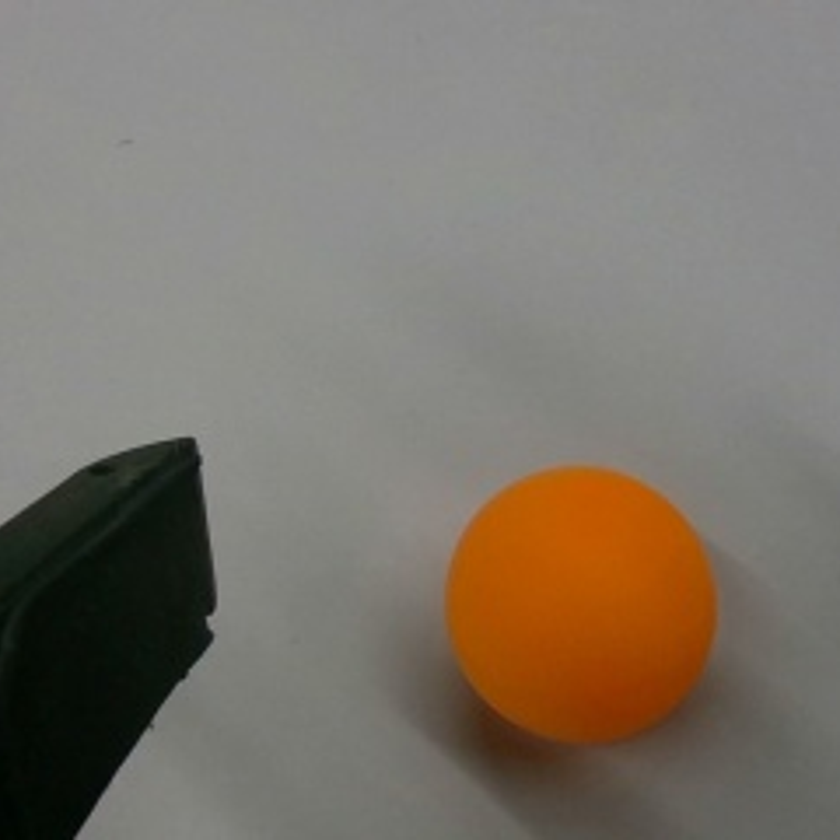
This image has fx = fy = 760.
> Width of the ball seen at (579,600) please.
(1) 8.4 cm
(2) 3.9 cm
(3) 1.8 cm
(2)
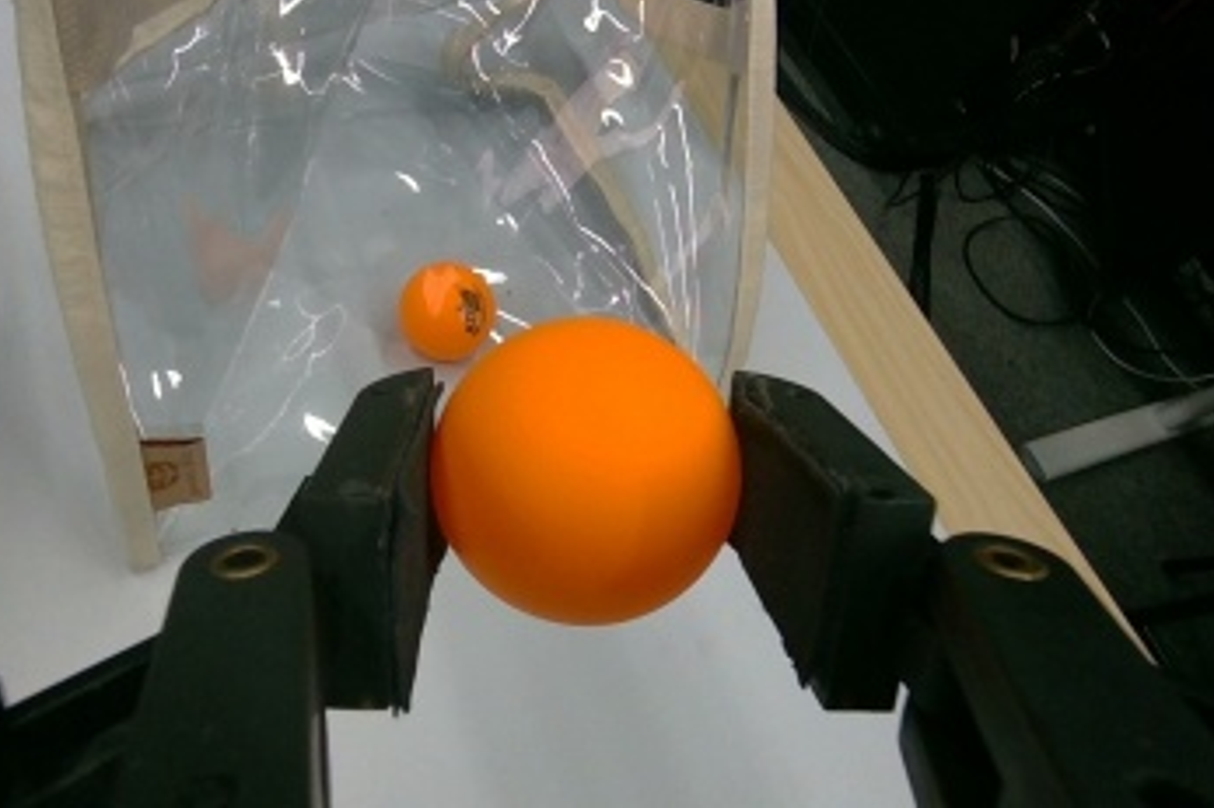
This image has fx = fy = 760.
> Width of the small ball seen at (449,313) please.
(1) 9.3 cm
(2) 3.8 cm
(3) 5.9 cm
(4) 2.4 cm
(2)
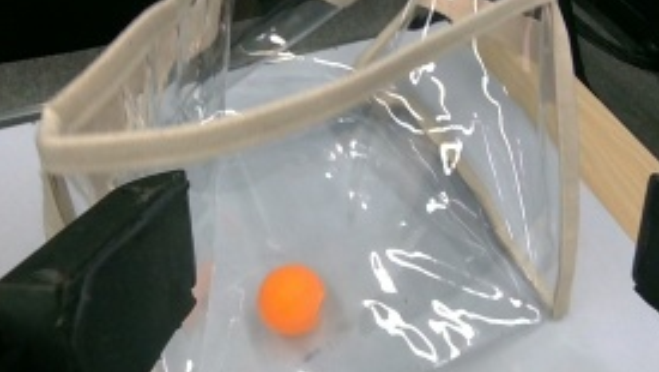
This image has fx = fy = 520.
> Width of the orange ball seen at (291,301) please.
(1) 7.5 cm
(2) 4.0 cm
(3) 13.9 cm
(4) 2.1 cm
(2)
